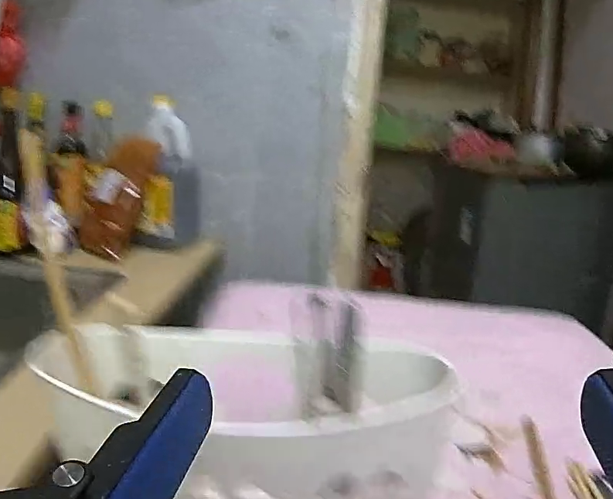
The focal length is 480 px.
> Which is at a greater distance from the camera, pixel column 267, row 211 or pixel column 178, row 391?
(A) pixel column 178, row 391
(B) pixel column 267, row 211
(B)
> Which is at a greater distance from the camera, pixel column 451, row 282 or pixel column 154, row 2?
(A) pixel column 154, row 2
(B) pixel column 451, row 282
(B)
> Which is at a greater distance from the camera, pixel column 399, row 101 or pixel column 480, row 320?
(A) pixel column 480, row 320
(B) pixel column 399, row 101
(B)
